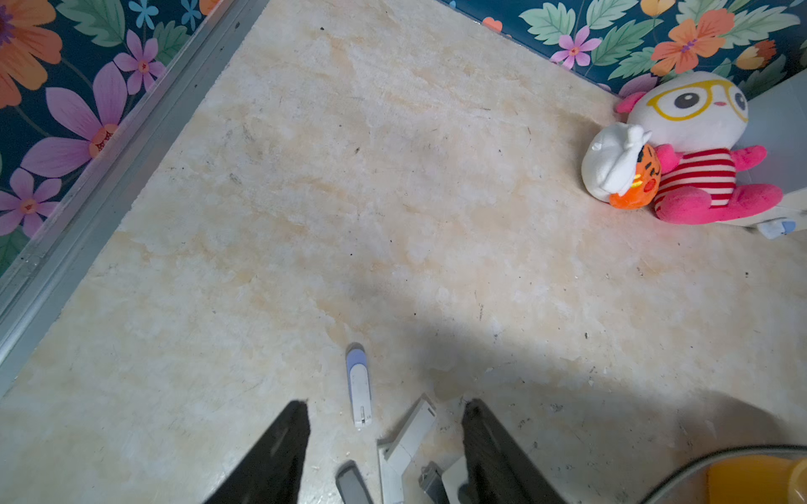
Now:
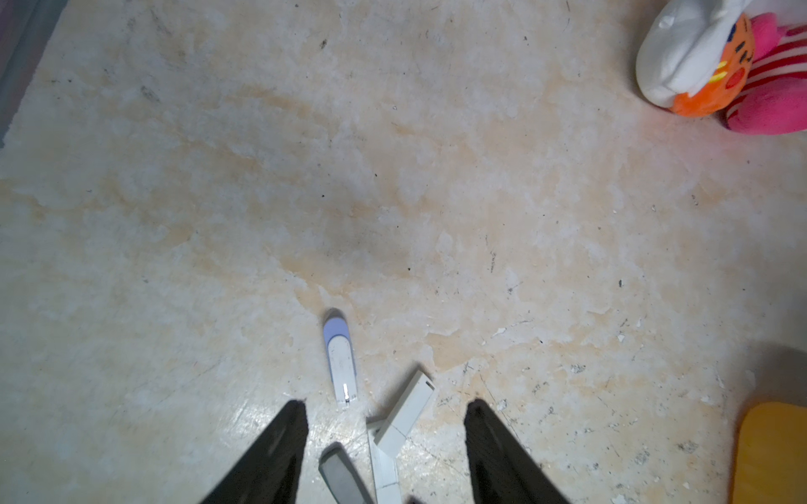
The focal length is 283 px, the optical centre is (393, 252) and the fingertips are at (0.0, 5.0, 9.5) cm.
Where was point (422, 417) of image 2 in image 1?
[425, 443]
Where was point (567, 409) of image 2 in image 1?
[549, 445]
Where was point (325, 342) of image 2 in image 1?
[347, 369]
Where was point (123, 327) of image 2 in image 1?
[192, 347]
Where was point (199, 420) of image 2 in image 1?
[240, 431]
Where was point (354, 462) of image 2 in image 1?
[366, 481]
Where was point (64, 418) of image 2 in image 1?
[134, 421]
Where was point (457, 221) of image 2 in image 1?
[452, 279]
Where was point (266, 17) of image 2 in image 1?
[319, 132]
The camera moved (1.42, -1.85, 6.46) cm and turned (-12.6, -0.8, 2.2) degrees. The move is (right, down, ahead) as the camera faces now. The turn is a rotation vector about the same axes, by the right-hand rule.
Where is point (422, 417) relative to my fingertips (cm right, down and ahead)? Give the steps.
Match in image 1: (425, 443)
Lens distortion: small
With the camera's turn undone = (425, 443) rotated by (12.6, 0.8, -2.2) degrees = (431, 362)
Parallax in y = 362 - 417 = -55 px
Pixels from centre = 362 - 252 = 110 px
Depth = (focal length * move down - pixels from centre * move ahead) / parallax = (283 * (-1.85) - 110 * 6.46) / (-55) = (-523.55 - 710.6) / (-55) = -1234.15 / (-55) = 22.4 cm
Right of the camera: about 2.3 cm
Down from the camera: about 12.2 cm
From the fingertips = (right, down, depth) - fingertips = (2.3, 12.2, 22.4) - (0.0, 5.0, 9.5) = (2.3, 7.2, 12.9) cm
Between the fingers? no
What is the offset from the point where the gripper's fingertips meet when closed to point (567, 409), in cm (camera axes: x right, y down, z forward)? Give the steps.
Match in image 1: (549, 445)
Lens distortion: small
With the camera's turn undone = (549, 445) rotated by (12.6, 0.8, -2.2) degrees = (542, 360)
Parallax in y = 360 - 409 = -49 px
Pixels from centre = 360 - 252 = 108 px
Depth = (focal length * move down - pixels from centre * move ahead) / parallax = (283 * (-1.85) - 108 * 6.46) / (-49) = (-523.55 - 697.68) / (-49) = -1221.23 / (-49) = 24.9 cm
Right of the camera: about 15.5 cm
Down from the camera: about 13.0 cm
From the fingertips = (right, down, depth) - fingertips = (15.5, 13.0, 24.9) - (0.0, 5.0, 9.5) = (15.5, 8.0, 15.4) cm
Between the fingers? no
